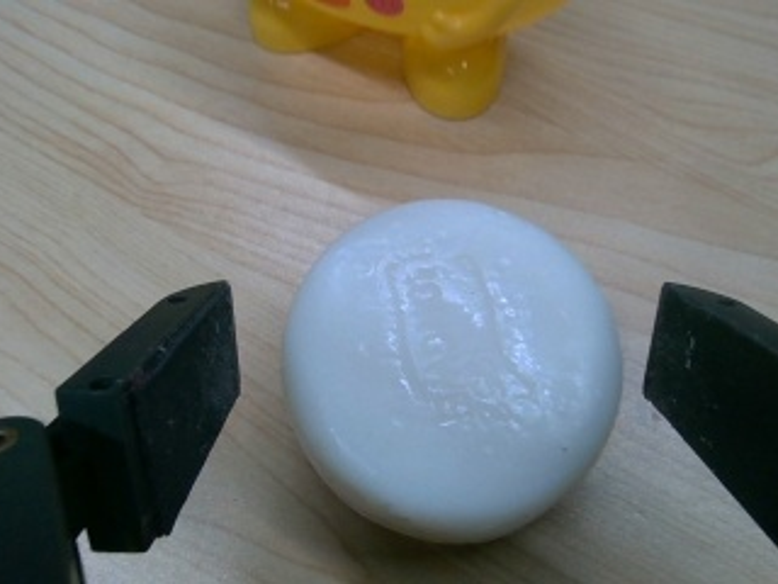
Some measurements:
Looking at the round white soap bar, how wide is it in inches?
2.4 inches.
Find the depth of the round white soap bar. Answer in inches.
3.7 inches.
